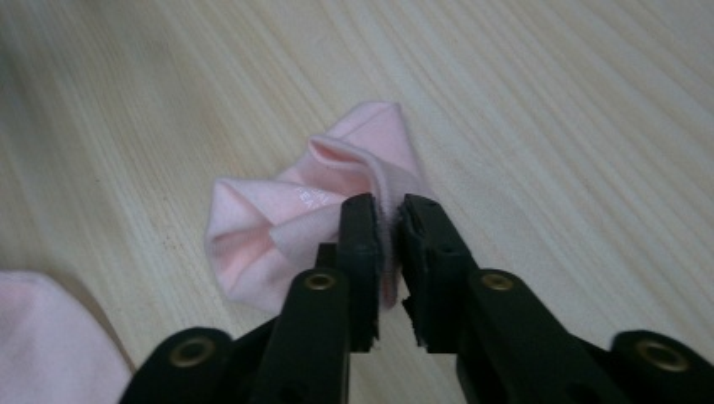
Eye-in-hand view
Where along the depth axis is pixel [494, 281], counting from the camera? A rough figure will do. About 3 inches from the camera.
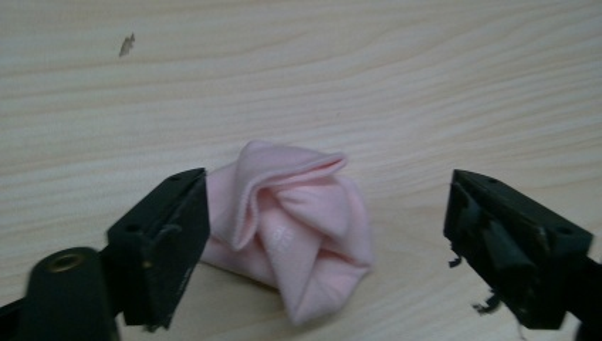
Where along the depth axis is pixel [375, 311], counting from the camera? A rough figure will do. About 5 inches from the camera.
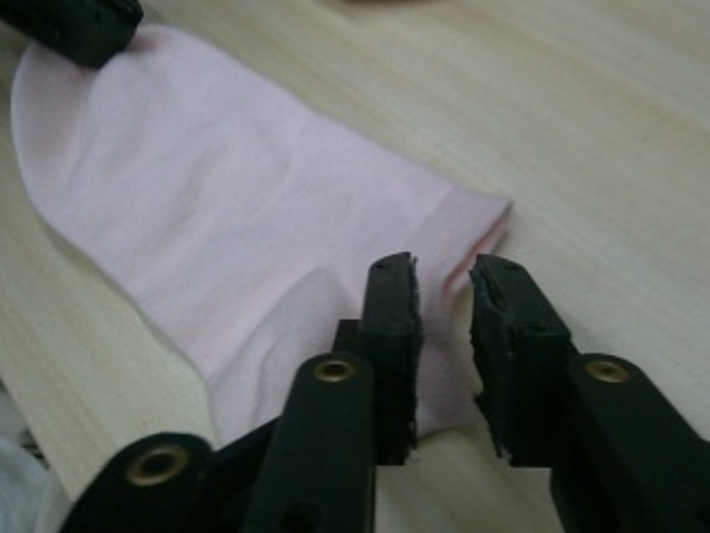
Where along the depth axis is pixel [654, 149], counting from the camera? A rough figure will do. About 5 inches from the camera.
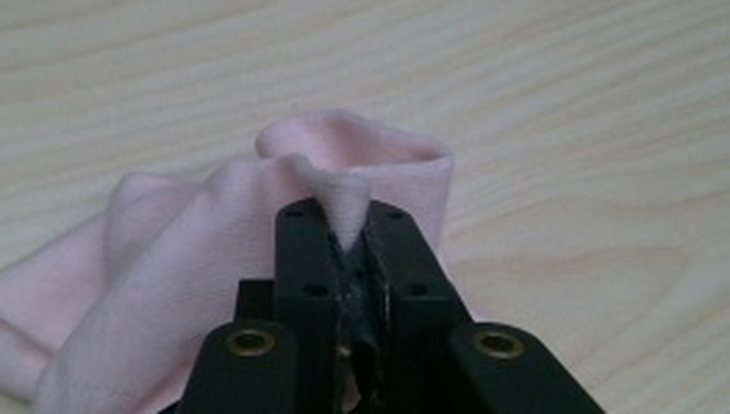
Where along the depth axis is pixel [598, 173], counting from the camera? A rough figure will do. About 7 inches from the camera.
